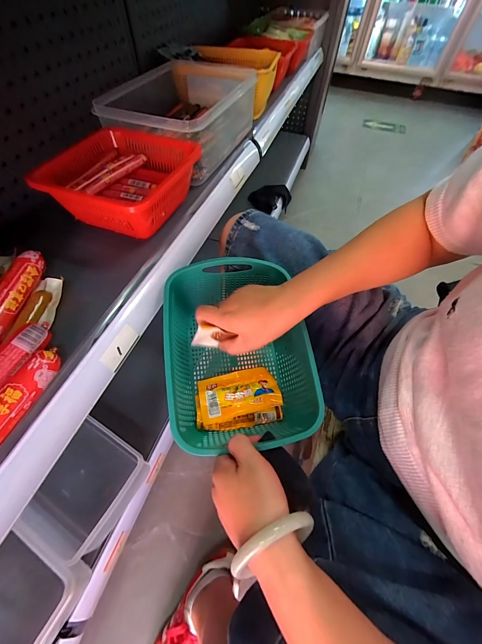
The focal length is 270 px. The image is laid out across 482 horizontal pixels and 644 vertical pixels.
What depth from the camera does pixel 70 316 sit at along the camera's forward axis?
1.065 feet

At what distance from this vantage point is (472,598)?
9.19 inches

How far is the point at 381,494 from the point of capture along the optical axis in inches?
12.58

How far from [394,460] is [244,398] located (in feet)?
0.629

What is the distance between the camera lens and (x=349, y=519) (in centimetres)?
30.9

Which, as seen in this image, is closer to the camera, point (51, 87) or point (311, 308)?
point (311, 308)

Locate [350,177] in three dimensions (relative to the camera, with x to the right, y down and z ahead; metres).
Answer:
(0.625, -0.824, 1.533)

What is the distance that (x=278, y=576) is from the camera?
0.194 meters

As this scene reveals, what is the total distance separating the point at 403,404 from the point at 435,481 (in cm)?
7.0

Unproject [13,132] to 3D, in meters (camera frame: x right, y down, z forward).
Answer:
(-0.335, -0.278, 0.396)

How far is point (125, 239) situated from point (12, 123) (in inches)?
9.12

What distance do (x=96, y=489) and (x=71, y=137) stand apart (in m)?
0.636

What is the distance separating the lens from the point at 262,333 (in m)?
0.334

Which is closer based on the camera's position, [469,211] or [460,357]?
[460,357]

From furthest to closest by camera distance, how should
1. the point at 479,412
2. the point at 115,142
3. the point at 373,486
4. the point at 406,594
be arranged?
the point at 115,142 → the point at 373,486 → the point at 406,594 → the point at 479,412

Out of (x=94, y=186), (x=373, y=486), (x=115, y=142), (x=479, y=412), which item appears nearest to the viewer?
(x=479, y=412)

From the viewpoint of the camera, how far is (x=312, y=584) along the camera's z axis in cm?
19.4

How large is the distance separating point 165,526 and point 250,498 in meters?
0.518

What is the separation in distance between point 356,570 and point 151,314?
0.364 m

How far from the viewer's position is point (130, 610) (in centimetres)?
54.6

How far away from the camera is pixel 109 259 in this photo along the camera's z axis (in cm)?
38.7

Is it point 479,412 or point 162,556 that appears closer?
point 479,412

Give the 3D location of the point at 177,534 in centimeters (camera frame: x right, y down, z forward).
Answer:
(-14.0, 46.9, 59.4)
